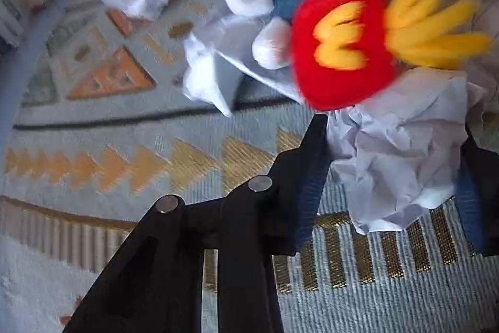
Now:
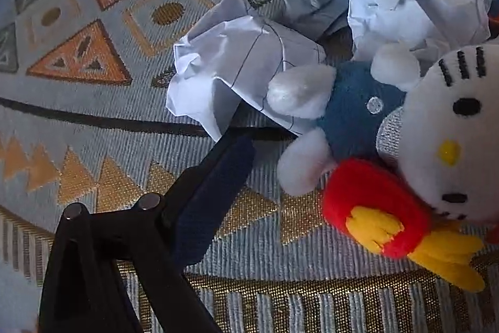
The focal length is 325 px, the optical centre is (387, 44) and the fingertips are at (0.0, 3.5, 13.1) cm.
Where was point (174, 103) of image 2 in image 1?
[185, 90]
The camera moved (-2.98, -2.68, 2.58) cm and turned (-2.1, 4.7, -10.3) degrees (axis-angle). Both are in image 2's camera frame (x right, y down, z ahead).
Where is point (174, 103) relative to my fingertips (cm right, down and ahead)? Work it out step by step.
Match in image 1: (185, 90)
Lens distortion: too large to triangulate
Estimated depth ≈ 11.4 cm
Right of the camera ≈ -9.0 cm
Down from the camera ≈ 2.5 cm
From the fingertips = (right, down, depth) − fingertips = (-9.0, 2.5, 11.4) − (0.0, 3.5, 13.1) = (-9.0, -1.0, -1.7) cm
Would the fingertips close on that exact spot? no
